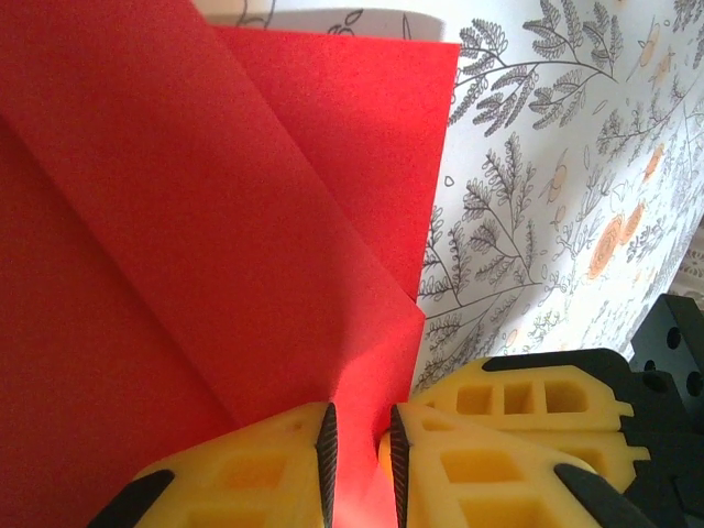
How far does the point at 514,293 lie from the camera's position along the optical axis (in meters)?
0.163

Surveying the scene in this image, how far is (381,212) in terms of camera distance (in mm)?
89

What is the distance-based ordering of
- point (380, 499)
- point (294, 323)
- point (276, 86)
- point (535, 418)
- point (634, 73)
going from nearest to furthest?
1. point (276, 86)
2. point (294, 323)
3. point (535, 418)
4. point (380, 499)
5. point (634, 73)

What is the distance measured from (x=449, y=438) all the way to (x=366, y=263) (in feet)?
0.123

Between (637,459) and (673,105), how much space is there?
0.661ft

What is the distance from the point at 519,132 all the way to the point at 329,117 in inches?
2.82

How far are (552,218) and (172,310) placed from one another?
0.472ft

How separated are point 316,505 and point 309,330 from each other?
0.109 ft

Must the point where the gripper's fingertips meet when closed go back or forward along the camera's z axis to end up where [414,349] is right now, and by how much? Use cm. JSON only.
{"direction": "forward", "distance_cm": 2.4}

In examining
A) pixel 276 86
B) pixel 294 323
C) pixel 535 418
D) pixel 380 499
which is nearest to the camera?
pixel 276 86

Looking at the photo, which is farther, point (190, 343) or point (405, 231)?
point (405, 231)

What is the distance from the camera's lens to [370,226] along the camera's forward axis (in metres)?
0.089

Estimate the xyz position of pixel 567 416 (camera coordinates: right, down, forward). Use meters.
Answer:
(0.055, 0.040, 0.112)

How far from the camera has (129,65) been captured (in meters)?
0.047

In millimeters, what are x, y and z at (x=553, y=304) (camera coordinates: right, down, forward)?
(96, 19, 206)

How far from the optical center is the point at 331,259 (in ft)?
0.272

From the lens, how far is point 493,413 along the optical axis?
0.119 metres

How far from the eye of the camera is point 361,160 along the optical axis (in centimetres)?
7.8

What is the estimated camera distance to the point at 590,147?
16.1cm

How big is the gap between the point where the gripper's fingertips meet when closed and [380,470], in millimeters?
45

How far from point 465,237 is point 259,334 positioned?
0.068m

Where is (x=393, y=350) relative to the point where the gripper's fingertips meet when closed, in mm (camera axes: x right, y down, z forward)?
(8, -12, 18)

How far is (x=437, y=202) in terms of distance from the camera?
0.104 m

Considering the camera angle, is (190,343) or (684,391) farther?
(684,391)

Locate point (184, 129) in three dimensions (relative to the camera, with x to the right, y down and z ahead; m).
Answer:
(-0.022, -0.017, 0.054)

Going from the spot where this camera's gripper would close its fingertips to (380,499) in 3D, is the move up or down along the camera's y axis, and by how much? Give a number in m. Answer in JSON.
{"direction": "down", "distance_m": 0.040}

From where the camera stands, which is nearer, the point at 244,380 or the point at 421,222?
the point at 244,380
